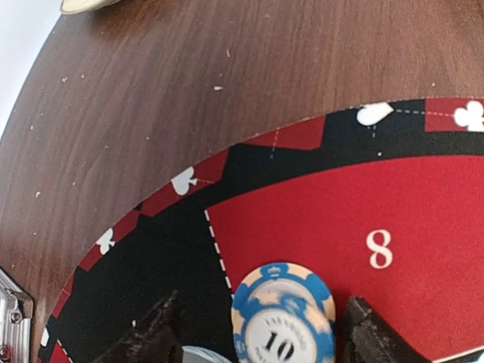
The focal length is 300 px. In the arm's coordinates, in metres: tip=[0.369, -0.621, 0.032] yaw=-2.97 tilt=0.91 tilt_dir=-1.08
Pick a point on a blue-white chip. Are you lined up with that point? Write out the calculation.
Blue-white chip: pixel (279, 327)
Where the gripper would land if lowered vertically: (270, 311)
Error right in the picture: about 0.003 m
Error up in the picture: about -0.006 m
Picture right, in the arm's axes = (cos(yaw), sin(yaw)) = (cos(-2.97), sin(-2.97)) = (-0.985, -0.171)
Picture up, in the arm's axes = (-sin(yaw), cos(yaw)) = (0.171, -0.985)
Move = error right * picture right + error up * picture up = 0.003 * (-0.985, -0.171) + (-0.006) * (0.171, -0.985) = (-0.004, 0.005) m
New position = tip + move = (0.369, -0.621) + (-0.004, 0.005) = (0.365, -0.616) m
Distance to move = sqrt((-0.004)^2 + 0.005^2) = 0.006 m
Lined up (within 0.02 m)? 0.006 < 0.02, so yes
